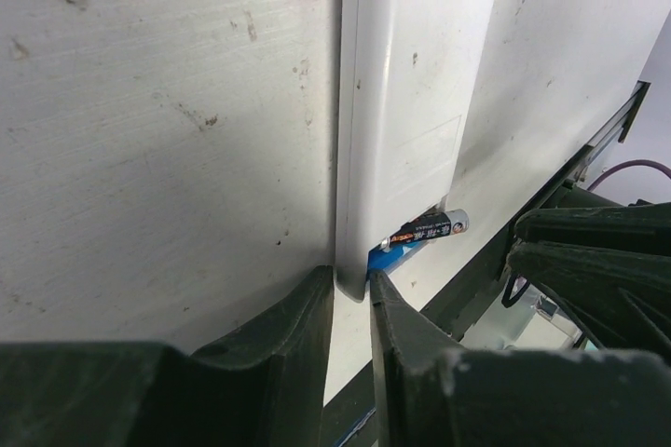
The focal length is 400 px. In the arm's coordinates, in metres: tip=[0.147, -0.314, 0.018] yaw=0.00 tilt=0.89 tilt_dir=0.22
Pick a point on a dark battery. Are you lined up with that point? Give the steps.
Dark battery: pixel (434, 225)
Spot straight below the gripper: (351, 274)
Offset right in the picture ≈ 0.037 m
Offset up in the picture ≈ 0.006 m
Picture right, in the arm's axes = (cos(yaw), sin(yaw)) = (cos(0.00), sin(0.00)) = (1.000, 0.000)
Picture up, in the arm's axes = (-sin(yaw), cos(yaw)) = (0.000, 1.000)
Move = offset right × picture right + offset up × picture up = 0.037 × (1.000, 0.000) + 0.006 × (0.000, 1.000) = (0.037, 0.006) m
Target = tip + move = (0.147, -0.314) + (0.037, 0.006) = (0.184, -0.308) m
Distance to move = √(0.037² + 0.006²) = 0.037 m
Lined up (within 0.02 m)? 0.037 ≥ 0.02, so no
